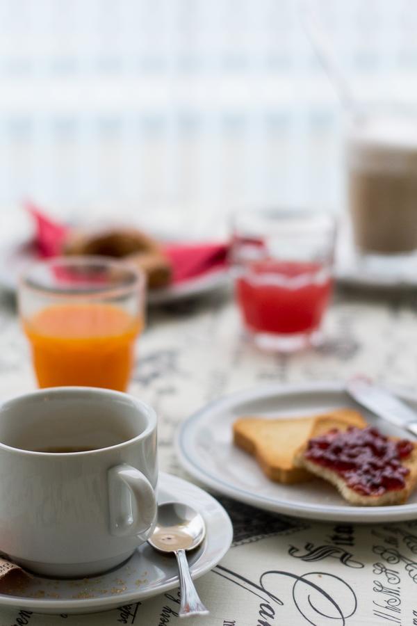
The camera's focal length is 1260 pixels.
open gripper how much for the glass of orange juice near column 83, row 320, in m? 0.076 metres
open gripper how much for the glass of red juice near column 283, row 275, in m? 0.069 metres
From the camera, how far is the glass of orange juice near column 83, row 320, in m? 0.795 metres
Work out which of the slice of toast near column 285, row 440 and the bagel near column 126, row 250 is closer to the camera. the slice of toast
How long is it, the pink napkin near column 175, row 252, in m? 0.155 metres
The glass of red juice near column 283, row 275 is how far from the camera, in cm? 90.8 centimetres
